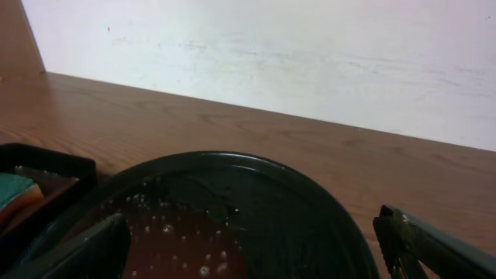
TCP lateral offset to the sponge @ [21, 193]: 28.8cm left
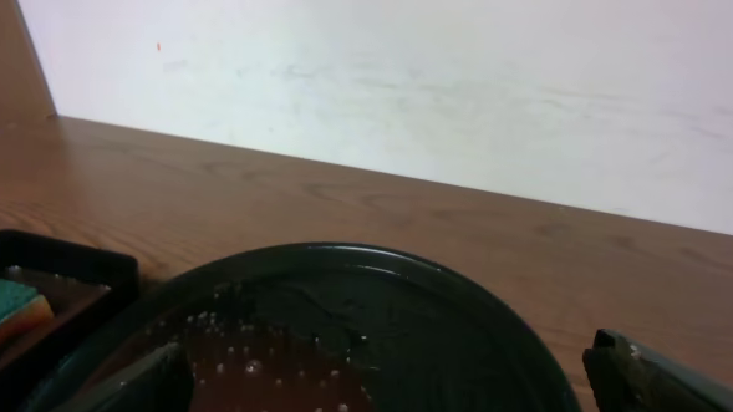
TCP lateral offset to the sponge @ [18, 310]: 28.8cm left
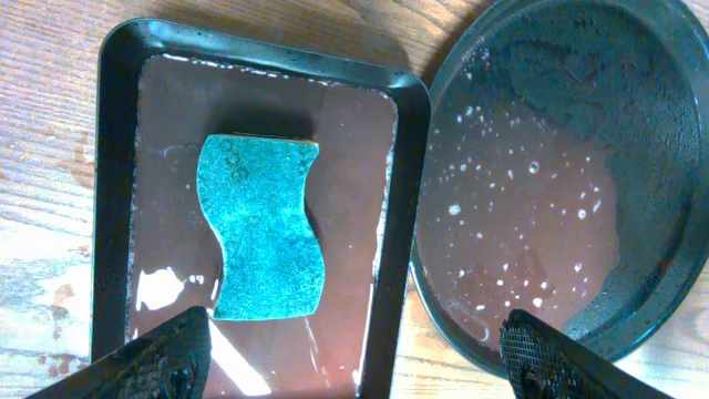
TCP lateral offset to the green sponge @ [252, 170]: 6.1cm left
